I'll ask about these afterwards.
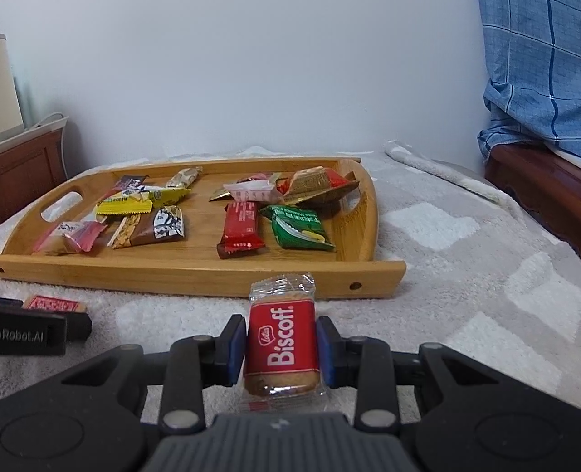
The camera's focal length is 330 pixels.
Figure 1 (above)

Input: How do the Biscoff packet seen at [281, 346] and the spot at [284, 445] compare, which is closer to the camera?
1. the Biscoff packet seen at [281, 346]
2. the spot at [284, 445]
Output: 2. the spot at [284, 445]
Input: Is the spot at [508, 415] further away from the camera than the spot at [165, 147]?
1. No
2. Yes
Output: 1. No
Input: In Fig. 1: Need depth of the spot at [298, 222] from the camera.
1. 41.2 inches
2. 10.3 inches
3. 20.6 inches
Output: 2. 10.3 inches
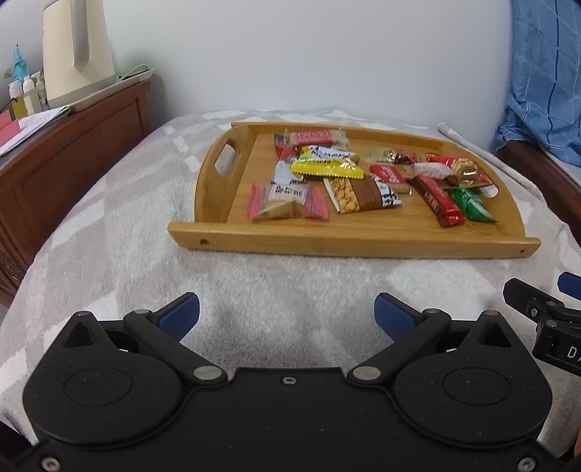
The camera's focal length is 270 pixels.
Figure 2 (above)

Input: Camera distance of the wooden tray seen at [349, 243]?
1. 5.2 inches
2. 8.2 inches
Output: 2. 8.2 inches
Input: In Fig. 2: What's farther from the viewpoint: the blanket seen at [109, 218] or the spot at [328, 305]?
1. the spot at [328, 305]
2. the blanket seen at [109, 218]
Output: 2. the blanket seen at [109, 218]
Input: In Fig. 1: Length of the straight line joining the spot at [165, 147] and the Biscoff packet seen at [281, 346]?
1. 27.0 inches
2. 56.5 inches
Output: 1. 27.0 inches
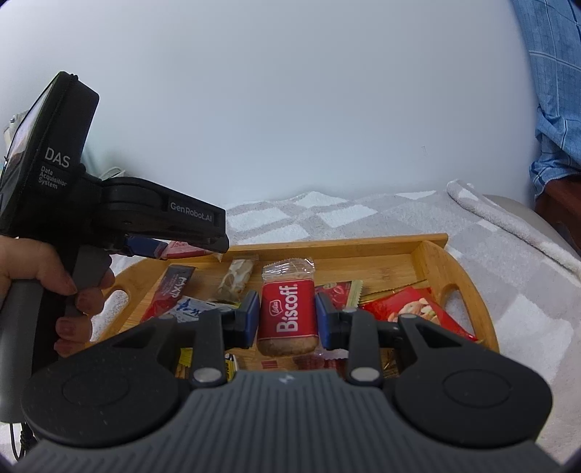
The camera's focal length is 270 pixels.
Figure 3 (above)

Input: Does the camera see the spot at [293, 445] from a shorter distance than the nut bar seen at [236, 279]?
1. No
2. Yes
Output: 2. Yes
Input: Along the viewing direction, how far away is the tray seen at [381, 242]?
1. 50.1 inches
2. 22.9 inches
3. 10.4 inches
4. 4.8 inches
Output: 3. 10.4 inches
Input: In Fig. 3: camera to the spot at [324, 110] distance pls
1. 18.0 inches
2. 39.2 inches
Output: 1. 18.0 inches
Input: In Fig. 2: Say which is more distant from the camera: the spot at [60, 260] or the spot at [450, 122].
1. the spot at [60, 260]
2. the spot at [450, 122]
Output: 2. the spot at [450, 122]
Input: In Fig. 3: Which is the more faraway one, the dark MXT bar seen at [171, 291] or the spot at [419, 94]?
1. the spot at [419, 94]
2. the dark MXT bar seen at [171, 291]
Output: 1. the spot at [419, 94]
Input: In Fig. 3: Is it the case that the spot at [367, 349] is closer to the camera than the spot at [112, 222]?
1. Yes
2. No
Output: 1. Yes
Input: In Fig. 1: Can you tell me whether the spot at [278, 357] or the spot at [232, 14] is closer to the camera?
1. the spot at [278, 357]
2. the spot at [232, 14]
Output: 1. the spot at [278, 357]
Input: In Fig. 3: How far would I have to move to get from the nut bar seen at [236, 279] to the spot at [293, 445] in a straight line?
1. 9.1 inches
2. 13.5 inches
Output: 1. 9.1 inches
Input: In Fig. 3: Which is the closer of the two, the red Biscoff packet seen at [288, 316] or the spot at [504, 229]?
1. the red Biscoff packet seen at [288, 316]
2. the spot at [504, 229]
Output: 1. the red Biscoff packet seen at [288, 316]
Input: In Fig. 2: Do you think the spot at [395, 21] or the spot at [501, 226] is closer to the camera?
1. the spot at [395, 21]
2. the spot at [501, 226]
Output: 2. the spot at [501, 226]
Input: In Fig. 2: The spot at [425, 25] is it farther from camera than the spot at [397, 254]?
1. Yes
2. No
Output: 1. Yes
